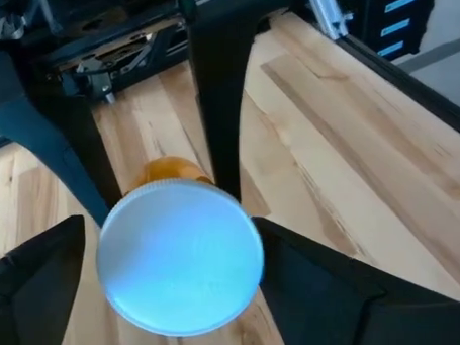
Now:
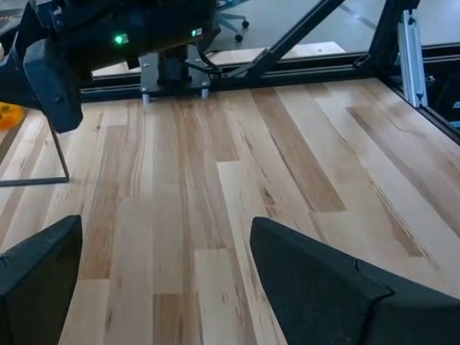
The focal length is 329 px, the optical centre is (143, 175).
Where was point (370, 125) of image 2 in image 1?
[288, 82]
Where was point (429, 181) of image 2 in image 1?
[356, 142]
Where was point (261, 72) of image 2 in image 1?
[163, 51]
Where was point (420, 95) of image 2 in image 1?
[336, 24]
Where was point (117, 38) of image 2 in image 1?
moved
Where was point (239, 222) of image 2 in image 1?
hidden
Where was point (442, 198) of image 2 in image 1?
[372, 163]
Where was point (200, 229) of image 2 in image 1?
hidden
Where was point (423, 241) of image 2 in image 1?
[355, 230]
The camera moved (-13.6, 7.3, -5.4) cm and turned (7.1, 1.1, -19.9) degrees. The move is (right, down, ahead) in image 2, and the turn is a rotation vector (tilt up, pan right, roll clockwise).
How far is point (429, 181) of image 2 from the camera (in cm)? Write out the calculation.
Same point in image 1: (356, 142)
Lens distortion: small
Without the rotation = (356, 142) rotated by (-7.1, -1.1, 19.9) degrees = (341, 255)
Shift in x = 341 − 429 = -88 px
Pixels from centre = 341 − 143 = 198 px
Depth = (focal length × move right − pixels from centre × move ahead) / shift = (329 × (-13.6) − 198 × (-5.4)) / (-88) = (-4474.4 − (-1069.2)) / (-88) = -3405.2 / (-88) = 38.7 cm
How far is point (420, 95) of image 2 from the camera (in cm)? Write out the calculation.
Same point in image 1: (336, 24)
Lens distortion: small
Without the rotation = (336, 24) rotated by (-7.1, -1.1, 19.9) degrees = (352, 140)
Shift in x = 352 − 420 = -68 px
Pixels from centre = 352 − 143 = 209 px
Depth = (focal length × move right − pixels from centre × move ahead) / shift = (329 × (-13.6) − 209 × (-5.4)) / (-68) = (-4474.4 − (-1128.6)) / (-68) = -3345.8 / (-68) = 49.2 cm
